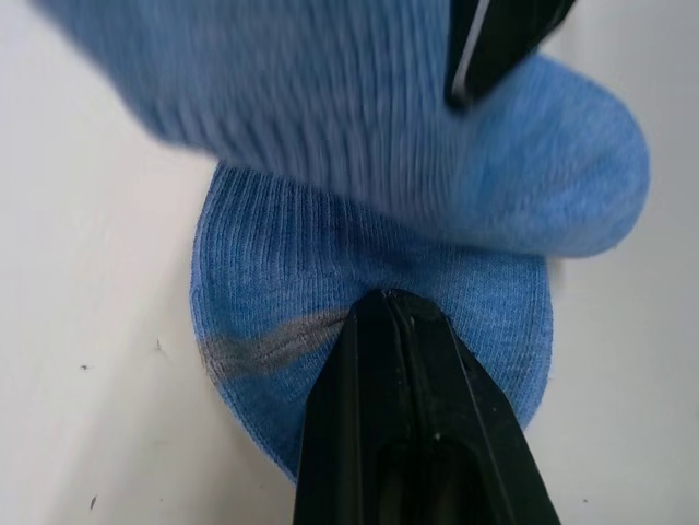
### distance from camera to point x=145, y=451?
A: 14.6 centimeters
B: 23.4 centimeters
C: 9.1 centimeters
C

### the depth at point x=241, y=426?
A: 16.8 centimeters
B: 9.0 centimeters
B

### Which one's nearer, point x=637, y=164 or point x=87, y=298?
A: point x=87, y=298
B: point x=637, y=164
B

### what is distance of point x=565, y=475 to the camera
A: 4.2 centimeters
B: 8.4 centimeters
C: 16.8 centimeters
B

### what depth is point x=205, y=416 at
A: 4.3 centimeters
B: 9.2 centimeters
B

